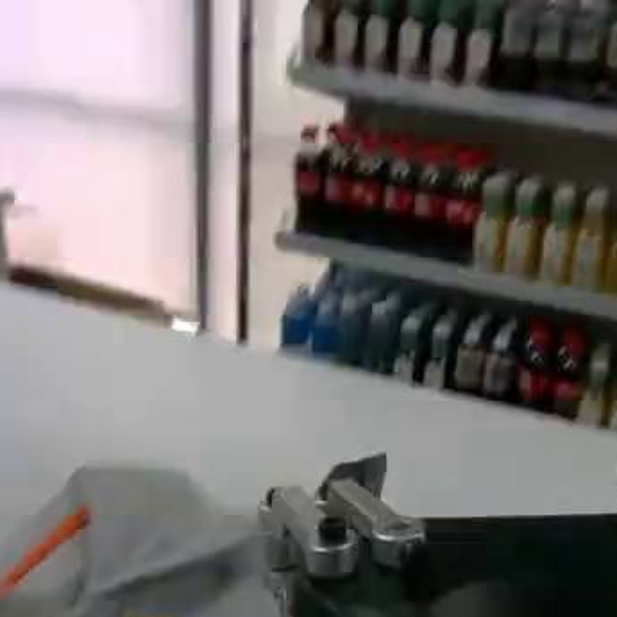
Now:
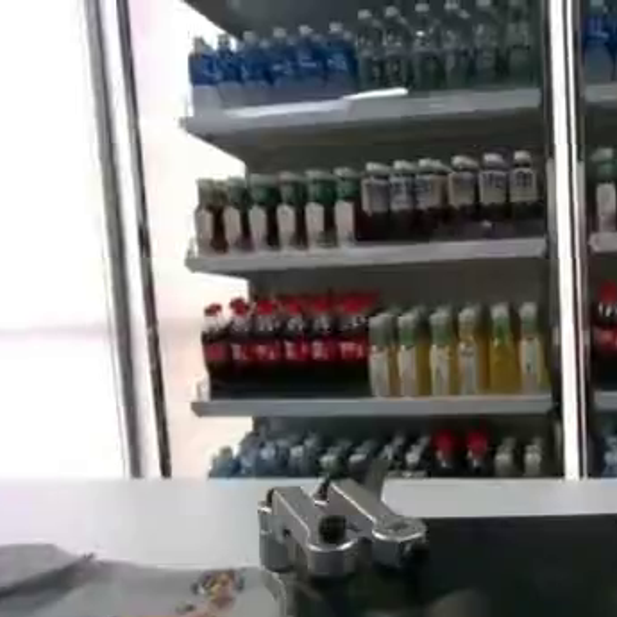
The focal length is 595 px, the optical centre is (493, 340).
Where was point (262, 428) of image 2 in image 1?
[339, 271]
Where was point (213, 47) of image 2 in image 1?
out of view
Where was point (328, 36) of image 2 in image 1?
out of view
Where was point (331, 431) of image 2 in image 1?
[416, 290]
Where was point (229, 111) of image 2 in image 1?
out of view
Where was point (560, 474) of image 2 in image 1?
out of view
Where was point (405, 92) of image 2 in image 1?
out of view
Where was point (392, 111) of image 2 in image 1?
out of view
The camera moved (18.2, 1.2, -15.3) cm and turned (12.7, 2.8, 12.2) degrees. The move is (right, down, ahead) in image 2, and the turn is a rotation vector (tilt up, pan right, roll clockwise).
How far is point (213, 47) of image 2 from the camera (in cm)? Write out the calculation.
Same point in image 1: out of view, so can't triangulate
Estimated depth ≈ 149.1 cm
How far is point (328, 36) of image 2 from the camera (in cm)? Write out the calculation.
Same point in image 1: out of view, so can't triangulate
Estimated depth ≈ 144.1 cm
